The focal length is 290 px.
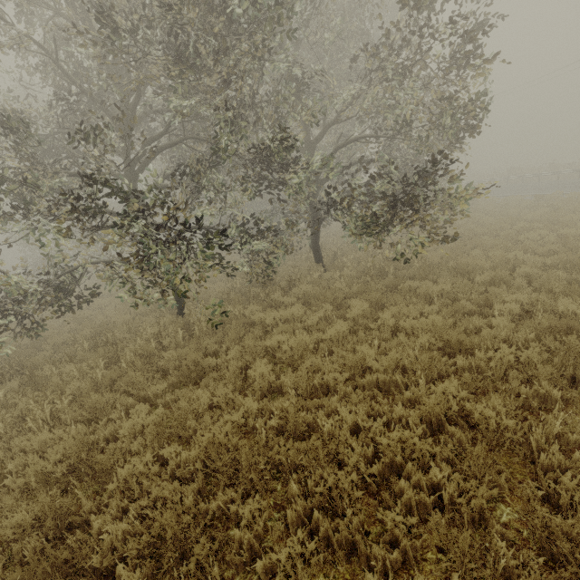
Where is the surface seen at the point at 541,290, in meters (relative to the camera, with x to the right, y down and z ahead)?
(6.02, 0.01, 6.94)

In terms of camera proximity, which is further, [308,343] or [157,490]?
[308,343]

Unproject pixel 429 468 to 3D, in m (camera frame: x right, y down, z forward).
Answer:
(1.80, 2.32, 3.75)

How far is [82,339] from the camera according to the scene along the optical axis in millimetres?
8828

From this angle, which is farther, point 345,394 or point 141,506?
point 345,394

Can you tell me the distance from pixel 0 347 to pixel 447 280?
41.6 ft

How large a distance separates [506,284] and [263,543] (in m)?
8.28

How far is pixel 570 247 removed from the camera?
938 cm

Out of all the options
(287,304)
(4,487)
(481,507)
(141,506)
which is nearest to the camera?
(481,507)

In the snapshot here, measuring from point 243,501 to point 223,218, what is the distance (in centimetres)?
2278

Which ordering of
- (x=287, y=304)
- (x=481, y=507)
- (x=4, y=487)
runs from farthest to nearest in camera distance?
(x=287, y=304)
(x=4, y=487)
(x=481, y=507)

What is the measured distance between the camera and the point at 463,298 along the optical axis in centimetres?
774

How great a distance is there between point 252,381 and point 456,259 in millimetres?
8899

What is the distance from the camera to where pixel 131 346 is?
823cm

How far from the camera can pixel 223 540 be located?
341 cm

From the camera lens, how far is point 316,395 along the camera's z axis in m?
5.54

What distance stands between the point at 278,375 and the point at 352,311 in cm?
249

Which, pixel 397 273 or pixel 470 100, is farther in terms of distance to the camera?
pixel 397 273

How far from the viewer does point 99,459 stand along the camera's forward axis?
4.18 m

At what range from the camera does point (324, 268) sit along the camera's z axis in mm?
12297

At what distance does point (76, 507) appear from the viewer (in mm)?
3857

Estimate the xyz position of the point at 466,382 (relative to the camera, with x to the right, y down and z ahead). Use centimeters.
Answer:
(309, 163, 509)
